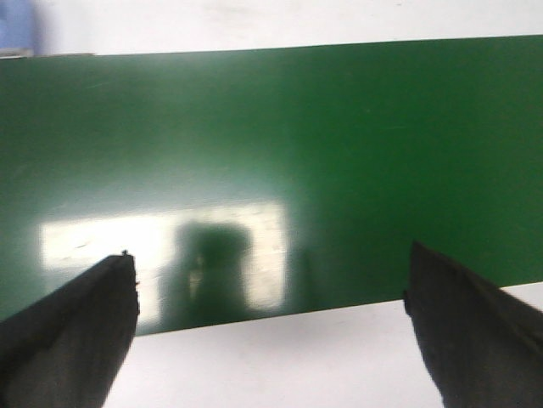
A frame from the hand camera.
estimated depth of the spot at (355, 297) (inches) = 9.2
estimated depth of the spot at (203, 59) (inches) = 9.4
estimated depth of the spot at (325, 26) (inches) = 12.3
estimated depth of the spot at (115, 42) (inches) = 11.6
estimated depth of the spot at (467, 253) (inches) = 9.5
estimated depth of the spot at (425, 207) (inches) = 9.6
